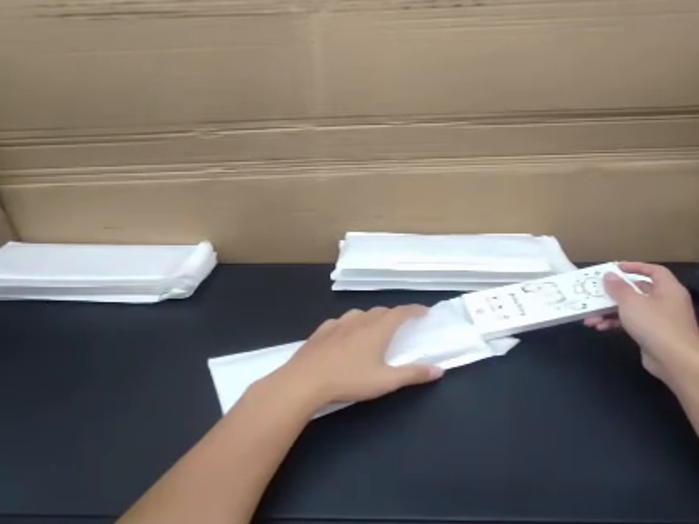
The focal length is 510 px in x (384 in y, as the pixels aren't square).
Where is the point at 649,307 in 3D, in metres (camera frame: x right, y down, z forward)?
(0.244, 0.048, 0.419)

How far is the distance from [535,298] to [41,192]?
1.956ft

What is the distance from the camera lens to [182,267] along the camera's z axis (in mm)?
598

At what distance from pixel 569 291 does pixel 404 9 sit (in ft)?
1.322

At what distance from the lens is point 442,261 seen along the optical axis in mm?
559

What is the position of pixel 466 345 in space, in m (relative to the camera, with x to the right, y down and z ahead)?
(0.101, 0.092, 0.458)

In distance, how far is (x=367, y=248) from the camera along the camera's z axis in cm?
57.9

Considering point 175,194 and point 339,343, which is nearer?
point 339,343

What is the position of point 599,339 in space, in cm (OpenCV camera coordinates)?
(22.3, 8.9, 46.6)

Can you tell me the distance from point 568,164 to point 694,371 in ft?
1.073

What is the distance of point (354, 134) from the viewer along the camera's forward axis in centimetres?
57.2

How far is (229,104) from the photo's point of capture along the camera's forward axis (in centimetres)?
55.8

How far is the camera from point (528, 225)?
621 mm

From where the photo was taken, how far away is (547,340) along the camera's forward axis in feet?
1.546

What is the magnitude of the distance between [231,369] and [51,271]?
0.951ft

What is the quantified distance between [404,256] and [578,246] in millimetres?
235

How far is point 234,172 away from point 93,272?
0.705 feet

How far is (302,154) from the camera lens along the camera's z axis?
58.9 centimetres

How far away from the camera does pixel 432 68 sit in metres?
0.519
